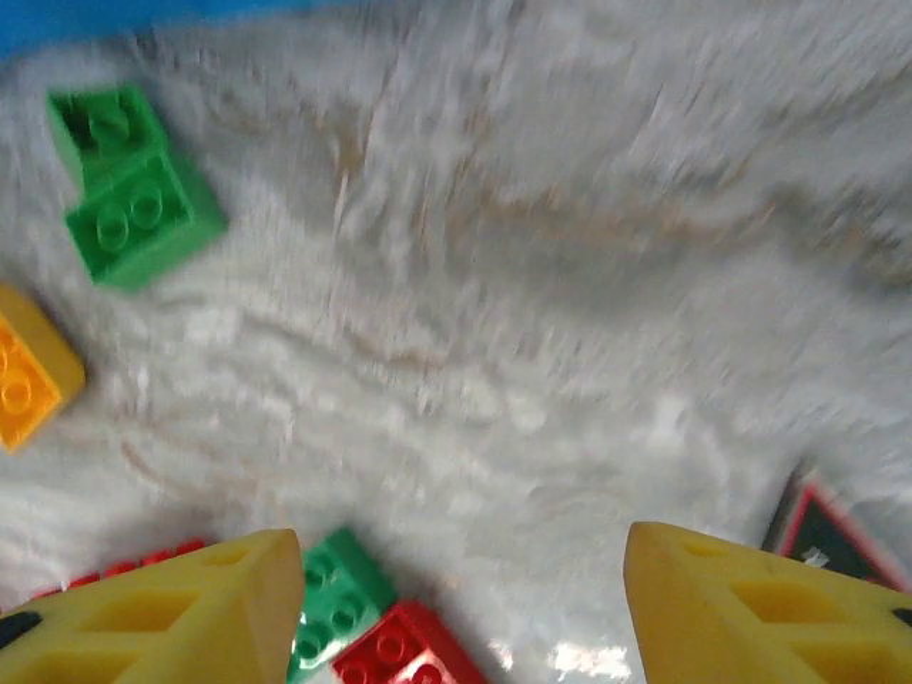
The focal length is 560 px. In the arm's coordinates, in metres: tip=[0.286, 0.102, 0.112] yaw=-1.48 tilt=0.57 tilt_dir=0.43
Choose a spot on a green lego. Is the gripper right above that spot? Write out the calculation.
Green lego: at (335, 593)
Where the gripper would land: (524, 472)
Offset right in the picture: about -0.061 m
Offset up in the picture: about -0.038 m
Picture right, in the arm's axes = (cos(yaw), sin(yaw)) = (cos(-1.48), sin(-1.48)) = (0.091, -0.996)
Picture up, in the arm's axes = (-sin(yaw), cos(yaw)) = (0.996, 0.091)
Move = offset right * picture right + offset up * picture up = -0.061 * (0.091, -0.996) + (-0.038) * (0.996, 0.091) = (-0.043, 0.057) m
Target = tip + move = (0.286, 0.102) + (-0.043, 0.057) = (0.243, 0.159) m
Distance to move = sqrt((-0.043)^2 + 0.057^2) = 0.071 m
Lined up (within 0.02 m)? 0.071 >= 0.02, so no
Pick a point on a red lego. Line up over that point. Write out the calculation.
Red lego: at (406, 649)
Where the gripper would land: (524, 472)
Offset right in the picture: about -0.037 m
Offset up in the picture: about -0.054 m
Picture right, in the arm's axes = (cos(yaw), sin(yaw)) = (cos(-1.48), sin(-1.48)) = (0.091, -0.996)
Picture up, in the arm's axes = (-sin(yaw), cos(yaw)) = (0.996, 0.091)
Move = offset right * picture right + offset up * picture up = -0.037 * (0.091, -0.996) + (-0.054) * (0.996, 0.091) = (-0.057, 0.032) m
Target = tip + move = (0.286, 0.102) + (-0.057, 0.032) = (0.229, 0.134) m
Distance to move = sqrt((-0.057)^2 + 0.032^2) = 0.065 m
Lined up before the move (within 0.02 m)? 0.065 >= 0.02, so no
